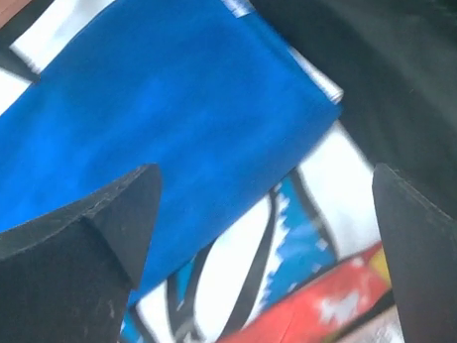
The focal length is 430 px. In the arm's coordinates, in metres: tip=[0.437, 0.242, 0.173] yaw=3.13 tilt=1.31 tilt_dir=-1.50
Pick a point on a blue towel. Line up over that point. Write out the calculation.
Blue towel: pixel (175, 88)
Going straight down, the gripper lands at: (302, 207)
Offset right in the image ≈ -0.065 m
Offset up in the image ≈ 0.067 m
Image right, in the arm's axes = (cos(yaw), sin(yaw)) = (cos(3.13), sin(3.13)) = (-1.000, 0.012)
Image up, in the arm's axes = (-sin(yaw), cos(yaw)) = (-0.012, -1.000)
Move = offset right × image right + offset up × image up = -0.065 × (-1.000, 0.012) + 0.067 × (-0.012, -1.000) = (0.064, -0.068) m
Goal = tip + move = (0.437, 0.242) + (0.064, -0.068) = (0.501, 0.174) m
Length of the move = √(0.064² + (-0.068)²) = 0.093 m
Lined up already (within 0.02 m)? 0.093 ≥ 0.02, so no
